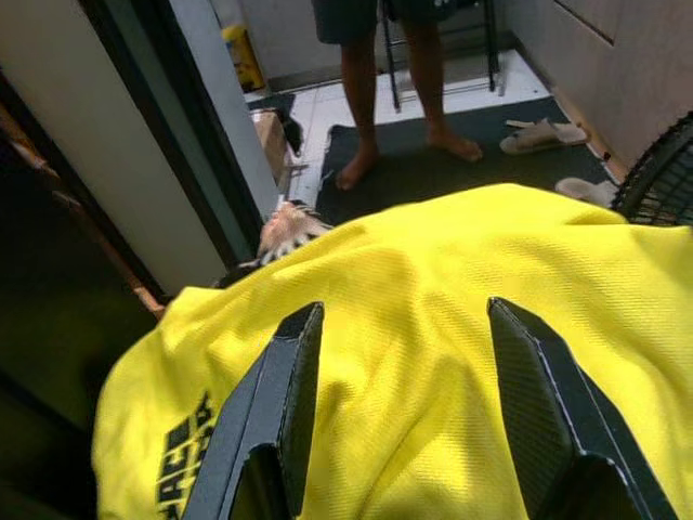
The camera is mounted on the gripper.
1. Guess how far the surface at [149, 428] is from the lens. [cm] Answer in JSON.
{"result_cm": 21.7}
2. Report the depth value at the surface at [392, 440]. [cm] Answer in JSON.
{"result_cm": 12.3}
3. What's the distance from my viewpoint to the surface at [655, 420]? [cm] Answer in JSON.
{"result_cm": 12.3}
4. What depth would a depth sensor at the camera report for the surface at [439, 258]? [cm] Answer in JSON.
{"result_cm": 15.4}
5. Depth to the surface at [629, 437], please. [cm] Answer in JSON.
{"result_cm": 6.9}
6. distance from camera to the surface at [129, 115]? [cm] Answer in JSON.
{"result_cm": 75.7}
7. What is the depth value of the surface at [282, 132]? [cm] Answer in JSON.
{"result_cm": 132.3}
